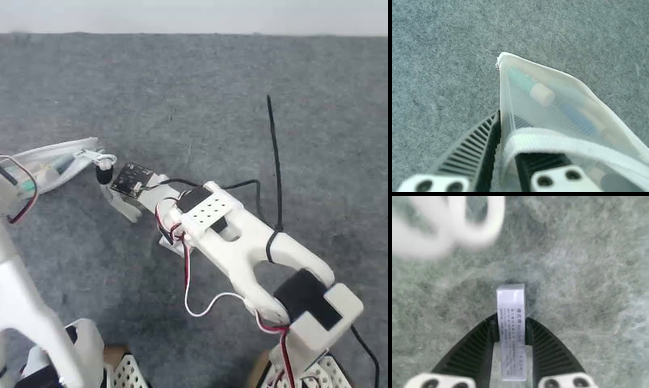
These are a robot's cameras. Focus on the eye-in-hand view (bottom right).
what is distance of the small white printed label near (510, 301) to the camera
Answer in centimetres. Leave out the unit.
10.7
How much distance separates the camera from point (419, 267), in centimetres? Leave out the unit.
11.6
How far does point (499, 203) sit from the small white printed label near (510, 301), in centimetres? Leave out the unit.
5.9
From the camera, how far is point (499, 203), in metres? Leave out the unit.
0.108
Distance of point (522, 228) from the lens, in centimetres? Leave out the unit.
11.2
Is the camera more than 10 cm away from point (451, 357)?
Nope.
